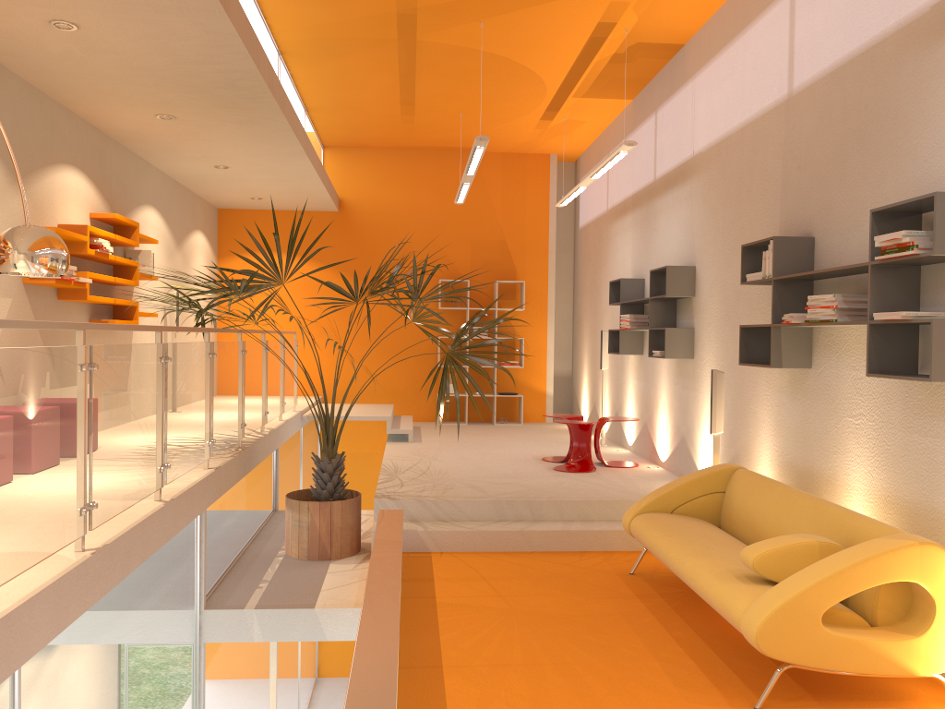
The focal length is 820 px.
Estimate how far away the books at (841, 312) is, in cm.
432.6
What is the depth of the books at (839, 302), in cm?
433.3
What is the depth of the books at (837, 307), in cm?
432.0
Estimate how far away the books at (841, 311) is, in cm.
432.4
